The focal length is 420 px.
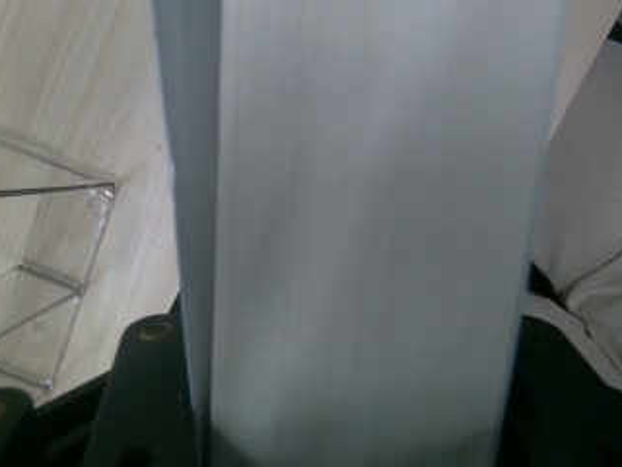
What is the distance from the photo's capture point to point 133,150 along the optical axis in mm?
273

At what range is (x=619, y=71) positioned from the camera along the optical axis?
1.282ft

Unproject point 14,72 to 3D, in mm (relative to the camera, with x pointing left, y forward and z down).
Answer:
(195, 261, -105)

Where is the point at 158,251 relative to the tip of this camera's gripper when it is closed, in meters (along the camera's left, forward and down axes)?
(0.106, 0.169, 0.005)

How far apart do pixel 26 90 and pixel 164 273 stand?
15.1cm

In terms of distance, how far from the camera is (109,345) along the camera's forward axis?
28.9cm

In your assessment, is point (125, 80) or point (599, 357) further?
point (599, 357)

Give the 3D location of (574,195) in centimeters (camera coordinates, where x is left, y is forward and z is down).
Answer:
(-23.6, 39.9, -3.4)

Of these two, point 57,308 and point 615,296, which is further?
point 615,296

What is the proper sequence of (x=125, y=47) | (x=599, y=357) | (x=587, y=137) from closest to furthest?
1. (x=125, y=47)
2. (x=587, y=137)
3. (x=599, y=357)

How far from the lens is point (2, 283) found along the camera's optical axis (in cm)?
27.8

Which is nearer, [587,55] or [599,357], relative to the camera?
[587,55]

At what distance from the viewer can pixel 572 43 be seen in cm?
28.4

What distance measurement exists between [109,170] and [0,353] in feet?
0.514

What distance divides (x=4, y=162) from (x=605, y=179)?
1.578ft

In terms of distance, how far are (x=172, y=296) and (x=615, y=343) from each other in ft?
1.374

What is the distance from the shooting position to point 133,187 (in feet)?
0.906

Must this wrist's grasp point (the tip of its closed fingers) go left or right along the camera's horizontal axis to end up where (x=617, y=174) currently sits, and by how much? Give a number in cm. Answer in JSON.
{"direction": "right", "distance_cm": 26.6}

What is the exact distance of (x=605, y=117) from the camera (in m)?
0.387

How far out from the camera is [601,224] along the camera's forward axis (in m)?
0.400

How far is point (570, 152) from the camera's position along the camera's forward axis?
0.392 m

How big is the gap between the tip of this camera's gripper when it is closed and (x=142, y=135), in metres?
0.207

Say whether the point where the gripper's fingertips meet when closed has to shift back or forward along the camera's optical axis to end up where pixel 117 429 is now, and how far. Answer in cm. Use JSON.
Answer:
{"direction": "back", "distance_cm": 5.7}

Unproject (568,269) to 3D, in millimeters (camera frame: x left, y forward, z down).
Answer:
(-246, 424, 35)

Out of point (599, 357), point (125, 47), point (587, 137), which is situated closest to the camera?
point (125, 47)

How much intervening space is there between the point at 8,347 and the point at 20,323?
2.0cm
